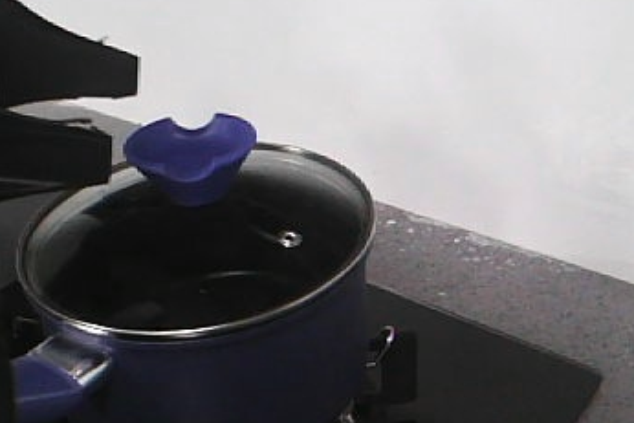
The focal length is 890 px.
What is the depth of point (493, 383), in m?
0.53
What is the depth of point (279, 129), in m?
0.75
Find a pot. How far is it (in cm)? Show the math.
Pixel: (206, 348)
Endpoints: (30, 301), (363, 314)
Size in pixels = √((363 − 30)² + (314 − 301)²) = 333 px
Actual size ≈ 14.7 cm
Depth = focal length × actual size ÷ size in pixels = 890 × 14.7 ÷ 333 = 39.3 cm
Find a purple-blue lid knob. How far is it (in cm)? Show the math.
Pixel: (193, 162)
Endpoints: (136, 167), (245, 156)
Size in pixels = √((245 − 136)² + (167 − 156)²) = 110 px
Actual size ≈ 4.9 cm
Depth = focal length × actual size ÷ size in pixels = 890 × 4.9 ÷ 110 = 39.6 cm
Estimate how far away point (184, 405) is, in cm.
37.7
